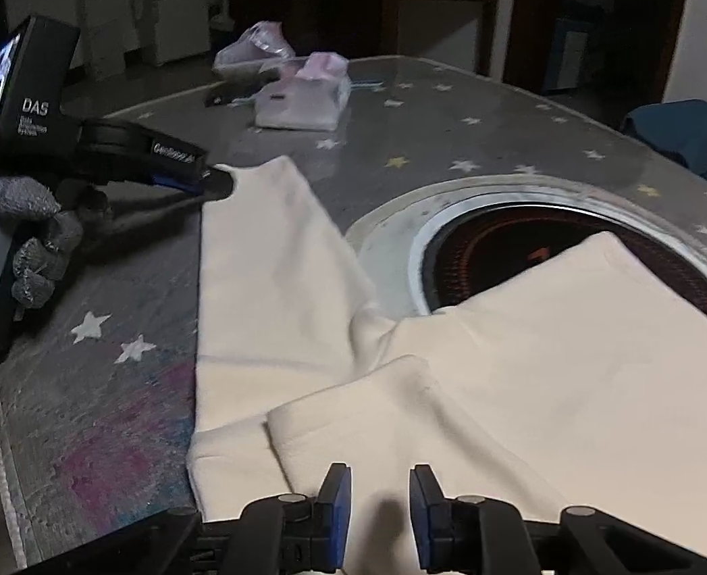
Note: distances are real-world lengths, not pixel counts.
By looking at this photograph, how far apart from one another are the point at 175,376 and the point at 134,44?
4.414 metres

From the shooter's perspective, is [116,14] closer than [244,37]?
No

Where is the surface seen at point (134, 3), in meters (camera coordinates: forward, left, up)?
(3.422, 1.828, 2.430)

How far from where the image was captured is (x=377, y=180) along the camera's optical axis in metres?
0.399

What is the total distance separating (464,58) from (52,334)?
2.697 meters

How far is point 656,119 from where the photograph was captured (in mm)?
1157

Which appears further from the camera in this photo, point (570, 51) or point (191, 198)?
point (570, 51)

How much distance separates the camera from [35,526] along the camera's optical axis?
6.45 inches

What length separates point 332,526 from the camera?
95mm

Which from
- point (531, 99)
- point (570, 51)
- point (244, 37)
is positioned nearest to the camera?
point (244, 37)

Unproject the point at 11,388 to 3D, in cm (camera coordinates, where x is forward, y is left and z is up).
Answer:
(22.3, 18.7, -4.8)

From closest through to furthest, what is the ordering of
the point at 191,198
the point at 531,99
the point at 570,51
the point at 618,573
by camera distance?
the point at 618,573 → the point at 191,198 → the point at 531,99 → the point at 570,51

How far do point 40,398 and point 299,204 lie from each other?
0.208 meters

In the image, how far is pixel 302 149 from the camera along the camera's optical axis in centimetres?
44.9

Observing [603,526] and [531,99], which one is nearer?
[603,526]

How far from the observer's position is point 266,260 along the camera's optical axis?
11.77 inches

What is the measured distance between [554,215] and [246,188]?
23.9cm

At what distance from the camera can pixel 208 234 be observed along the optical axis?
1.064 ft

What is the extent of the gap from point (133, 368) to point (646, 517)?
0.252 metres

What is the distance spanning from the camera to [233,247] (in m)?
0.311

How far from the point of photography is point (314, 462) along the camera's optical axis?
0.183 meters

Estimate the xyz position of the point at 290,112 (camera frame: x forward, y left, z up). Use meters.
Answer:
(0.476, 0.063, 0.175)

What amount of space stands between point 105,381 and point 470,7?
2672 mm
